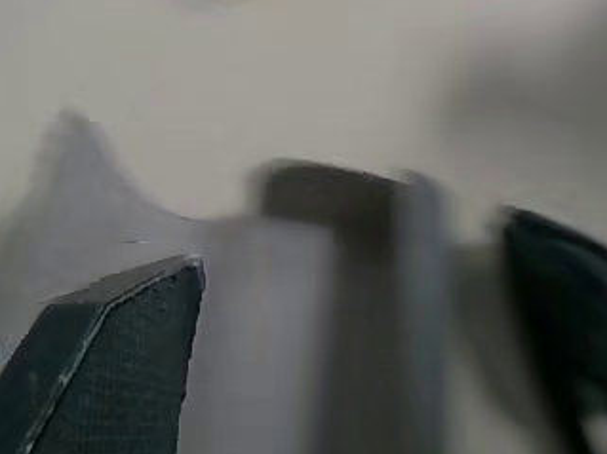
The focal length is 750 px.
<question>Please give distance of the surface at (259, 274) from the surface at (137, 361). No need to be exact.</question>
<answer>14 cm</answer>
<question>the surface at (86, 304) vs the surface at (564, 392), which is further away</question>
<answer>the surface at (564, 392)</answer>
<question>Would you say the surface at (23, 409) or the surface at (524, 318) is farther from the camera?</question>
<answer>the surface at (524, 318)</answer>
